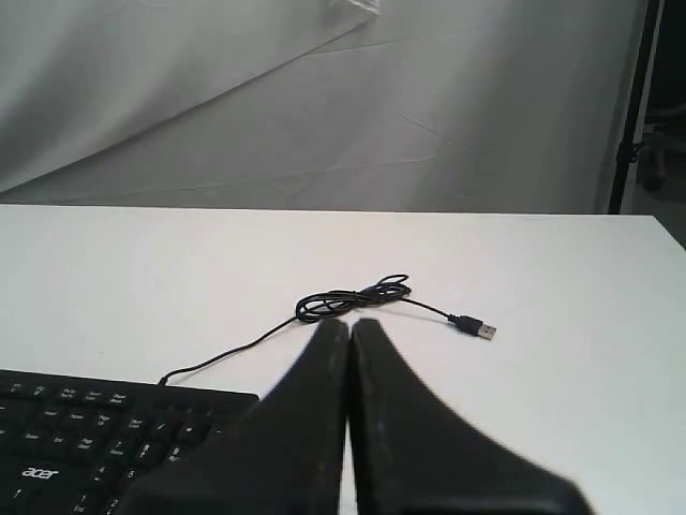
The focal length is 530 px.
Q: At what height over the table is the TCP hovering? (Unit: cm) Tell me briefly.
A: The fingertips are 19.8 cm off the table.
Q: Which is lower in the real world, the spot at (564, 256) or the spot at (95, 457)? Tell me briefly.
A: Of the spot at (564, 256) and the spot at (95, 457), the spot at (564, 256) is lower.
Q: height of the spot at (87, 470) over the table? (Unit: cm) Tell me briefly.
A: Measured up from the table, the spot at (87, 470) is at 2.2 cm.
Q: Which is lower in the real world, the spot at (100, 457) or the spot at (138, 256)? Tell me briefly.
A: Of the spot at (100, 457) and the spot at (138, 256), the spot at (138, 256) is lower.
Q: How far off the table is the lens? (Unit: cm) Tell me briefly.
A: The lens's height over the table is 28.0 cm.
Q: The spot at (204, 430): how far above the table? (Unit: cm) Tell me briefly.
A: Measured up from the table, the spot at (204, 430) is at 2.1 cm.
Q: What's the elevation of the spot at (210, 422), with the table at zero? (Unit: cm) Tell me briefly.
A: Relative to the table, the height of the spot at (210, 422) is 2.2 cm.
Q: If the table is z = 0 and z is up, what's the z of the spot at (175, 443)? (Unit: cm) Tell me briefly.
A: Measured up from the table, the spot at (175, 443) is at 2.2 cm.
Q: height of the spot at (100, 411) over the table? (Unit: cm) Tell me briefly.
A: The spot at (100, 411) is 2.3 cm above the table.
